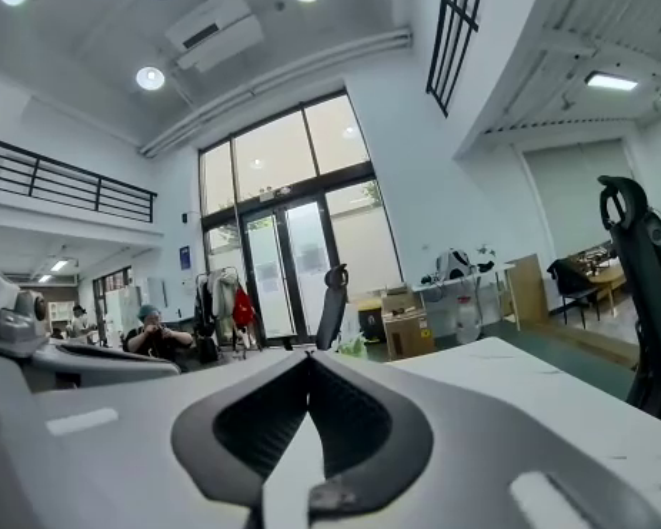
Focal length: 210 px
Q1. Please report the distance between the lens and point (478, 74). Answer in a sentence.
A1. Point (478, 74) lies at roughly 1.35 m from the camera.

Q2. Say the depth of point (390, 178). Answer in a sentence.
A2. The z-distance from the camera to point (390, 178) is 2.77 m.

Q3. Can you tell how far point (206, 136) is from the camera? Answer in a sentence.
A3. From the look of it, point (206, 136) is 3.55 m from the camera.

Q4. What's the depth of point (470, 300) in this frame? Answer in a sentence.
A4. In camera coordinates, point (470, 300) has a depth of 2.18 m.

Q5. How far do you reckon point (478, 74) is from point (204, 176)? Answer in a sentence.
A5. The distance from point (478, 74) to point (204, 176) is 4.74 m.

